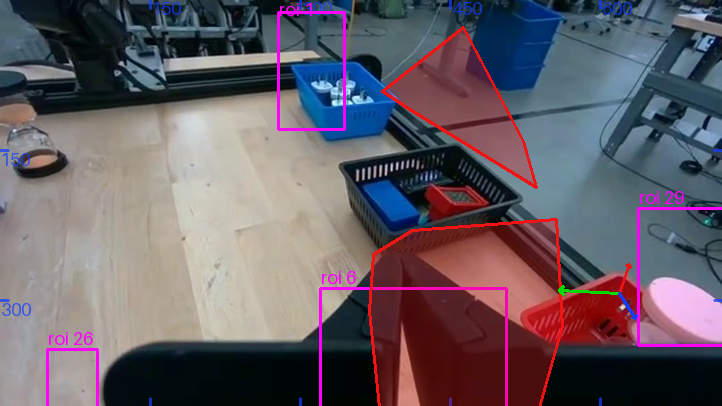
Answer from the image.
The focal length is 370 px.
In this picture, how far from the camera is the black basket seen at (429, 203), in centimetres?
40 cm
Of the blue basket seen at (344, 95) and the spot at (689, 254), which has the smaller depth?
the blue basket seen at (344, 95)
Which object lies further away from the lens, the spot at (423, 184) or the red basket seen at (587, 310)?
the spot at (423, 184)
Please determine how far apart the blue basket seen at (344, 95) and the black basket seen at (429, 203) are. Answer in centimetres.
24 cm
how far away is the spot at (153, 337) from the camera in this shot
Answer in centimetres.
27 cm
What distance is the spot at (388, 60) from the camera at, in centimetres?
333 cm
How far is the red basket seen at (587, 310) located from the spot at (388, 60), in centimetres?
335 cm
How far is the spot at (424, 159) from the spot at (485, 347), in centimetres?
38 cm
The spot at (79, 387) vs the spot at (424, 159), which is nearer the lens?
the spot at (79, 387)
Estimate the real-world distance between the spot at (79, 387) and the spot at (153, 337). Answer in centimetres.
5 cm
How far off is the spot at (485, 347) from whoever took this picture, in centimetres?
5 cm
